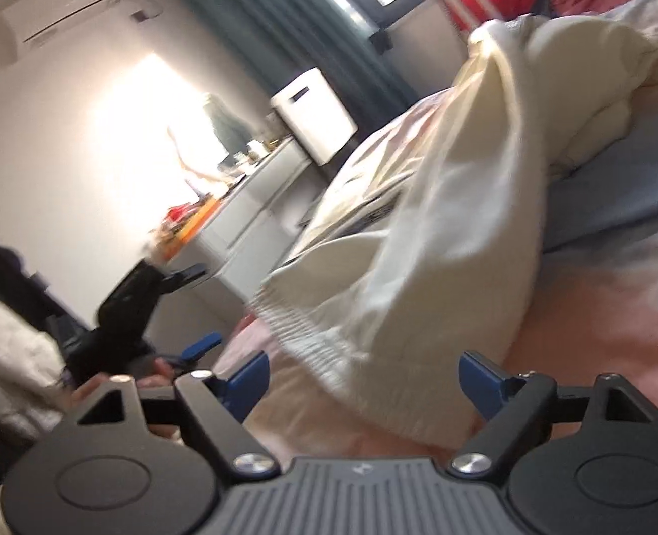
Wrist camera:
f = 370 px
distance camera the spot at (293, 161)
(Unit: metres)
Approximately 1.72m
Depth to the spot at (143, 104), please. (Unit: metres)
Approximately 1.76m
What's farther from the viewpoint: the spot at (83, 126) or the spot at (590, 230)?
The spot at (83, 126)
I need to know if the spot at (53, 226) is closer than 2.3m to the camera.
Yes
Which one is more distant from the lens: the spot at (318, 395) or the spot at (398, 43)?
The spot at (398, 43)
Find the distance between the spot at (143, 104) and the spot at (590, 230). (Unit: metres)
Approximately 2.15m
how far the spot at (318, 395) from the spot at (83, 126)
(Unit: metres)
Approximately 1.93m
